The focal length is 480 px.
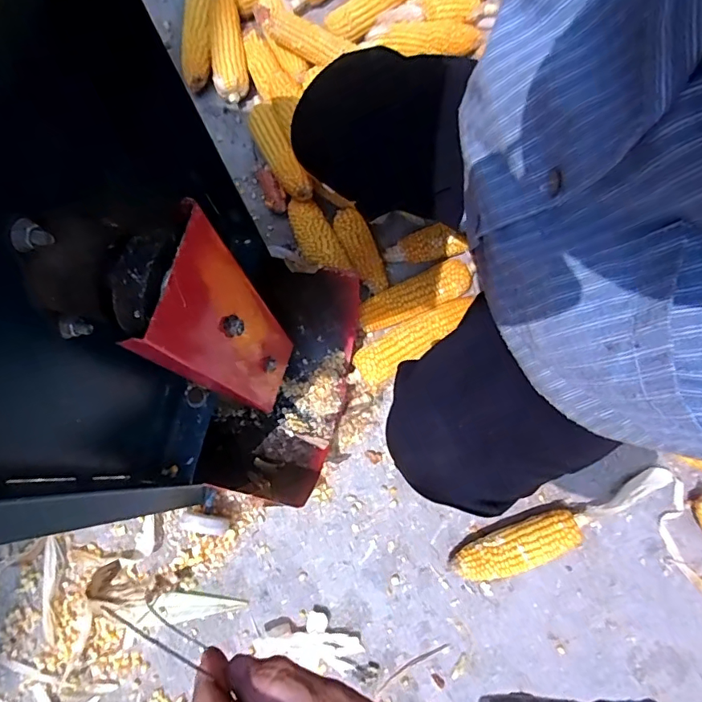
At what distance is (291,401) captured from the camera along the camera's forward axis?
2.296 ft

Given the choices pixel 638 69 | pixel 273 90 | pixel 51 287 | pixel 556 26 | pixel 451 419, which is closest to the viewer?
pixel 638 69

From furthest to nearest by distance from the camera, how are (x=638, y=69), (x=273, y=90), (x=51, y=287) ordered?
1. (x=273, y=90)
2. (x=51, y=287)
3. (x=638, y=69)

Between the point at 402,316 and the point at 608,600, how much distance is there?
0.478m

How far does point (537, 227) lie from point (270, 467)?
46.2 centimetres

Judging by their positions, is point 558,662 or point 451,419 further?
point 558,662

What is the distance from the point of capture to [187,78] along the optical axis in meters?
0.843

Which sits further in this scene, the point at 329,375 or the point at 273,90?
the point at 273,90

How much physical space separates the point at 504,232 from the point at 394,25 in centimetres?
73.9

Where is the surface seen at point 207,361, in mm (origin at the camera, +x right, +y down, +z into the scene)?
(-205, 14, 692)

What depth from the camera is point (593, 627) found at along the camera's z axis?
0.647 m

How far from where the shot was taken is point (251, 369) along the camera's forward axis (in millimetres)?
704

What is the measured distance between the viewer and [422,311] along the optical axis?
718mm

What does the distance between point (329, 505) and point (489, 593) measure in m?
0.247

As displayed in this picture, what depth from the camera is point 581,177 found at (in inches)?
8.96

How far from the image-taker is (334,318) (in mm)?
668

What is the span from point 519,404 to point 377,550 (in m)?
0.398

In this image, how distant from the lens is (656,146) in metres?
0.183

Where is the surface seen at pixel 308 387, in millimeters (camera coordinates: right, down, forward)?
(-62, 53, 702)

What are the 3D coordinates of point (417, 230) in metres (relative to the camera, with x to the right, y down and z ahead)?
(0.103, -0.189, 0.755)

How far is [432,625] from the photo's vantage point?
0.660 meters

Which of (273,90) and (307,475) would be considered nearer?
(307,475)

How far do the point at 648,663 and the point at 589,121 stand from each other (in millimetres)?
716
